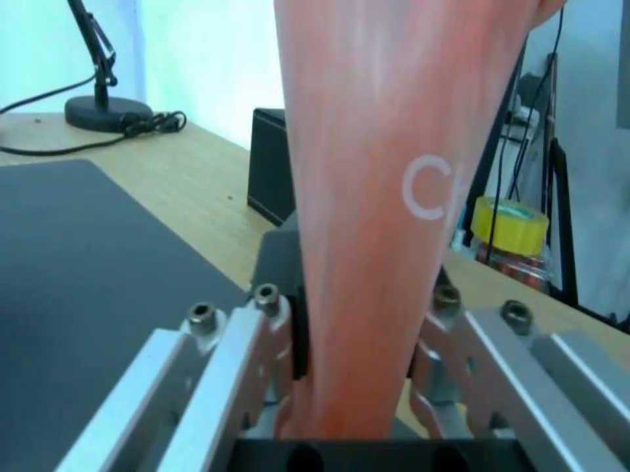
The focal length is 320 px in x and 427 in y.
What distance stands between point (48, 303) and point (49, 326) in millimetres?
22

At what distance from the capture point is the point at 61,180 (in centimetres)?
37.7

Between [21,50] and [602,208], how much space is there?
8.520 feet

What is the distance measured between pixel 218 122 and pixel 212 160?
183mm

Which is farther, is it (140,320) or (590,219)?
(590,219)

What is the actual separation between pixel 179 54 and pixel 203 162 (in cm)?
34.8

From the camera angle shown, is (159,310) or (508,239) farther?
(508,239)

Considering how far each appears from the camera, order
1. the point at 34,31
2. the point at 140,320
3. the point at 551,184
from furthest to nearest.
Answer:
the point at 551,184 > the point at 34,31 > the point at 140,320

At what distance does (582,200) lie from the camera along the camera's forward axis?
187.7 cm

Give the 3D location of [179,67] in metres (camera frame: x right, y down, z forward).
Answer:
(-0.324, -0.300, 0.753)

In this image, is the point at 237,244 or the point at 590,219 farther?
the point at 590,219

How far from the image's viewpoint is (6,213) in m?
0.305

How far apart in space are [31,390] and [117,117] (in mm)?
488

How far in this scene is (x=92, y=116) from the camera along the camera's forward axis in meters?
0.550

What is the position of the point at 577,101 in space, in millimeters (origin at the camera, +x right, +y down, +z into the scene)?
(1494, -577, 1803)

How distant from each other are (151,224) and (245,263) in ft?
0.362

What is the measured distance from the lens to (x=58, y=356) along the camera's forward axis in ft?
0.632

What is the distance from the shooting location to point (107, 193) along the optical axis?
1.217 feet

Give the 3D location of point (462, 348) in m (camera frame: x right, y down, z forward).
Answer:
(0.038, 0.022, 0.082)

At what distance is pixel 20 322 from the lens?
0.681 feet

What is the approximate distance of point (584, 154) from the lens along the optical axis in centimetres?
183.3

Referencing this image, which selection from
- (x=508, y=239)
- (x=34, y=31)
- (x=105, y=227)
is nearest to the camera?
(x=105, y=227)

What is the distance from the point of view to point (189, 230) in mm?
346
